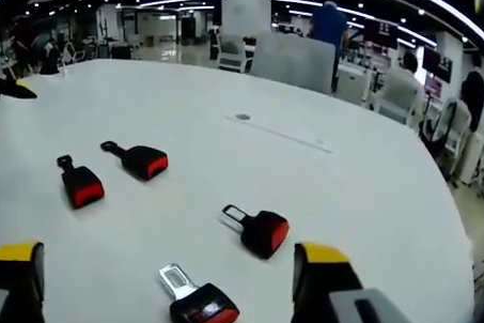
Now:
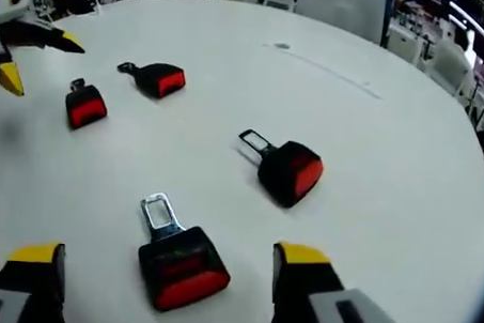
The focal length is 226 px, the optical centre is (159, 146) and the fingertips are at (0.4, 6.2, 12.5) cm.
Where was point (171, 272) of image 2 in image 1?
[201, 315]
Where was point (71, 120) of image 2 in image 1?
[72, 200]
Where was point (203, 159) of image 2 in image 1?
[196, 232]
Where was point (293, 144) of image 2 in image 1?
[265, 213]
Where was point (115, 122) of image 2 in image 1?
[112, 203]
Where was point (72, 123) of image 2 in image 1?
[73, 203]
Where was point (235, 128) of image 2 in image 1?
[217, 204]
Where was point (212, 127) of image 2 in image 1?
[196, 204]
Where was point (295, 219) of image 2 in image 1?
[273, 266]
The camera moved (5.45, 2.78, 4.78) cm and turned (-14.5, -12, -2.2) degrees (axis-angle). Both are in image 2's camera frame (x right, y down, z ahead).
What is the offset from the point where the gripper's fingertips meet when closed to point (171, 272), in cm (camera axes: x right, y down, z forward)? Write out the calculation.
In image 1: (201, 315)
Lens distortion: too large to triangulate
Estimated depth ≈ 11.6 cm
Right of the camera ≈ 0.7 cm
Down from the camera ≈ 7.2 cm
Offset = (right, down, depth) - fingertips = (0.7, 7.2, 11.6) - (0.4, 6.2, 12.5) = (0.3, 1.0, -0.9) cm
Would the fingertips close on that exact spot? maybe
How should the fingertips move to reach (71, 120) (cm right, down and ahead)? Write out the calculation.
In image 1: (72, 200)
Lens distortion: small
With the camera's turn undone = (72, 200) rotated by (14.5, 12, 2.2) degrees = (124, 138)
Shift in x = 124 - 71 = 53 px
Pixels from centre = 124 - 159 = -35 px
Depth = (focal length × move right - pixels from centre × move ahead) / shift = (226 × 5.45 - (-35) × 4.78) / 53 = (1231.7 - (-167.3)) / 53 = 1399 / 53 = 26.4 cm
Right of the camera ≈ -11.0 cm
Down from the camera ≈ -3.3 cm
Offset = (right, down, depth) - fingertips = (-11.0, -3.3, 26.4) - (0.4, 6.2, 12.5) = (-11.4, -9.5, 13.9) cm
Would the fingertips close on that exact spot? no
